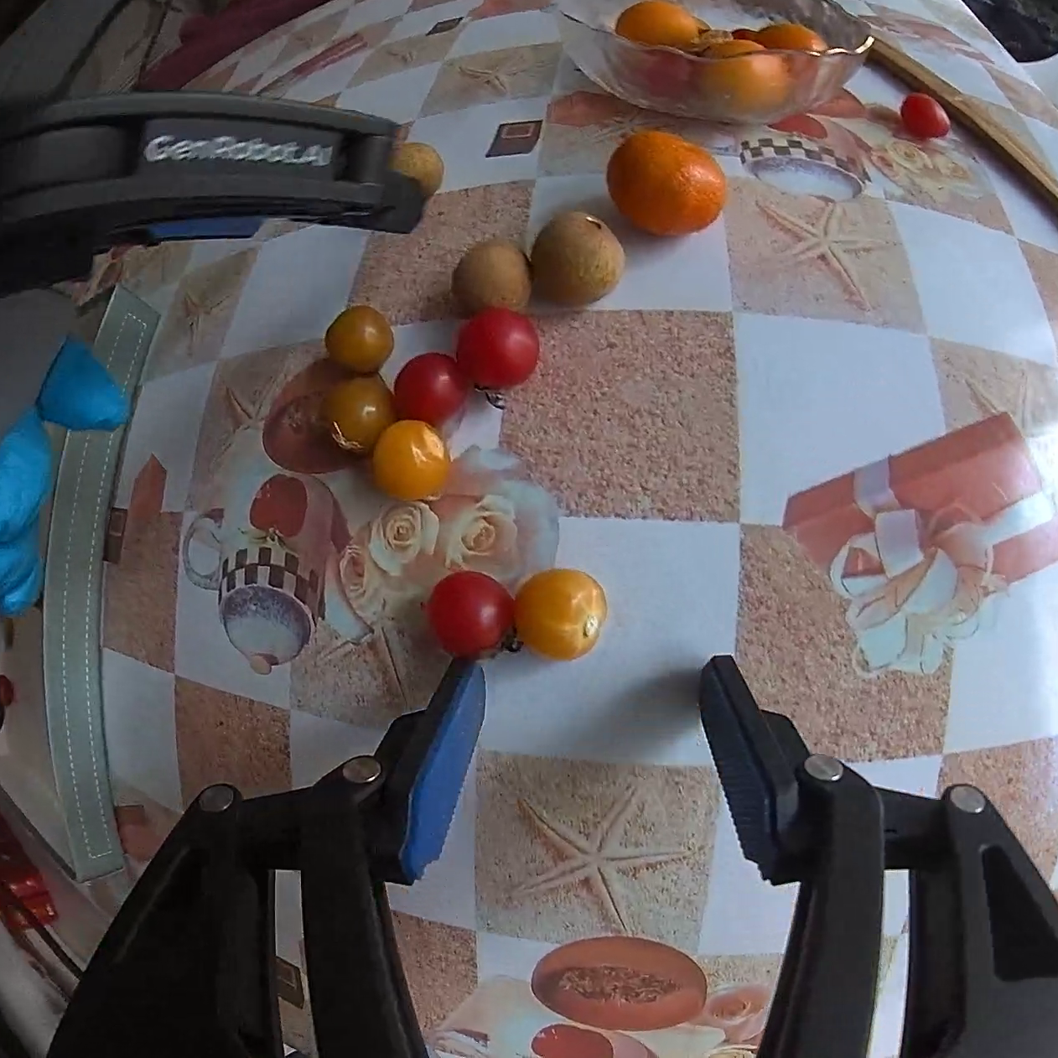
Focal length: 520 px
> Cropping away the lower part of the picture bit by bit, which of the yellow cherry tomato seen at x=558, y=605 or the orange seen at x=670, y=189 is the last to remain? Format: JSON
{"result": "the orange"}
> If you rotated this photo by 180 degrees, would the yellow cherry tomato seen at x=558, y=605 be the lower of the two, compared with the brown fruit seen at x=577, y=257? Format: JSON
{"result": "no"}
